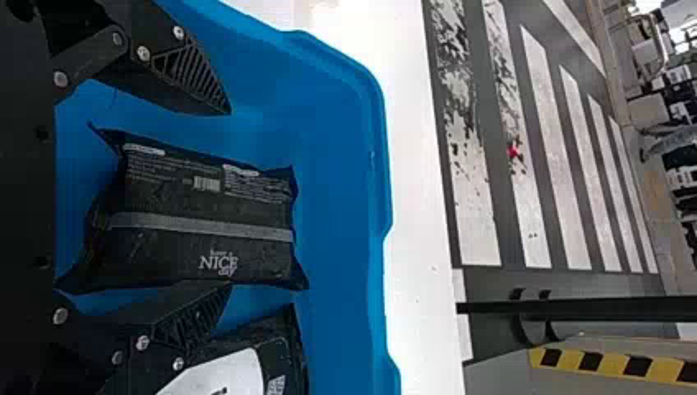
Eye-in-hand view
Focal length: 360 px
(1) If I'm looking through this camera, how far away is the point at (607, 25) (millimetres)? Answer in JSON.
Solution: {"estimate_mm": 5886}
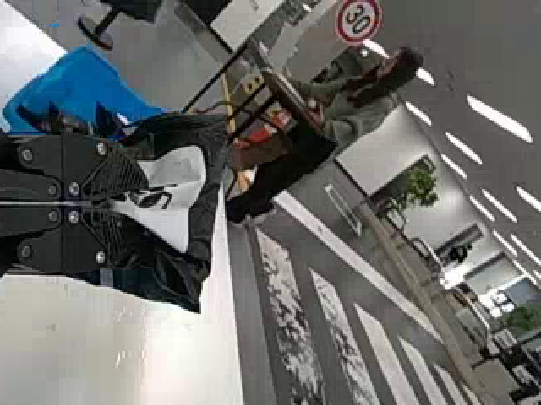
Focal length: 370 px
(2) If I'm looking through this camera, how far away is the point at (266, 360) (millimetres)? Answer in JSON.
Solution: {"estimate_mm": 1951}
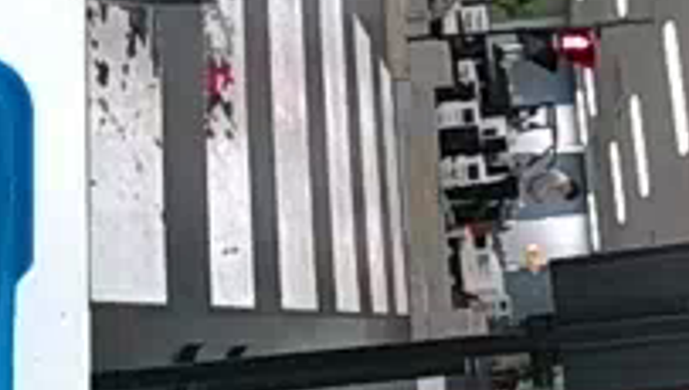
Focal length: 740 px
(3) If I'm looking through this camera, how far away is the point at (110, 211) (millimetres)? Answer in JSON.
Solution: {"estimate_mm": 2144}
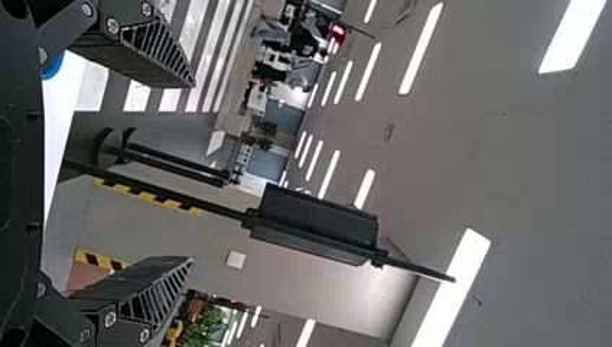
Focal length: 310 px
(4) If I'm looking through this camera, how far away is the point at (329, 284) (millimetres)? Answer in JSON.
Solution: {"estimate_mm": 2584}
